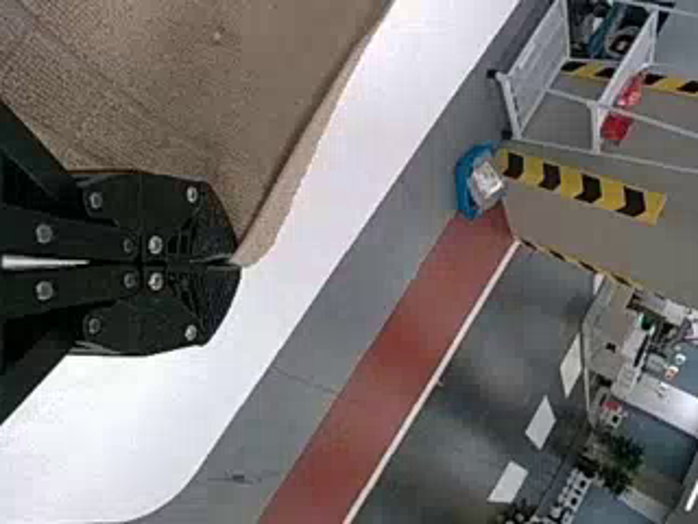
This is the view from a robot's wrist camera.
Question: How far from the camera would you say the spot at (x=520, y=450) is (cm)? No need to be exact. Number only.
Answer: 600

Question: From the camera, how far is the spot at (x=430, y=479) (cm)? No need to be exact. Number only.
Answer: 360

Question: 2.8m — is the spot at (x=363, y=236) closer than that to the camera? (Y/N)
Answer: Y

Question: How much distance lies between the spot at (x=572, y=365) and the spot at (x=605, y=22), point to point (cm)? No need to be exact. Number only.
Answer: 548

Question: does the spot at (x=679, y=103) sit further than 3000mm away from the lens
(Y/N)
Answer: N

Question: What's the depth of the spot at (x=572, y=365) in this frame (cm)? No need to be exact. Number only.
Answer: 662

